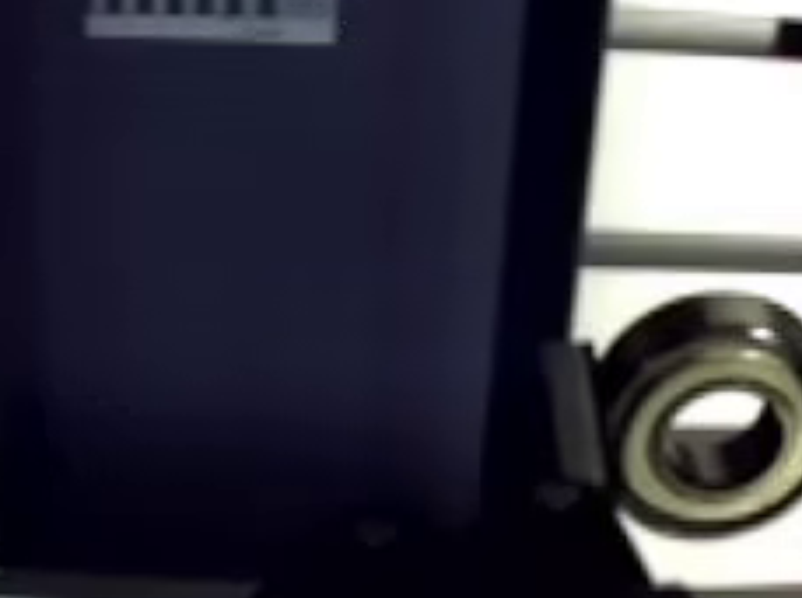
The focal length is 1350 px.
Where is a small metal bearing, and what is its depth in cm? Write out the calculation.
Location: (712, 484)
Opposite edges: (716, 295), (716, 533)
Apparent span = 533 - 295 = 238 px
Actual span: about 3.3 cm
Distance = focal length * actual span / apparent span = 1350 * 3.3 / 238 = 18.7 cm
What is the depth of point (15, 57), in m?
0.257
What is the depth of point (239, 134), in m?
0.269
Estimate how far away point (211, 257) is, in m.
0.281
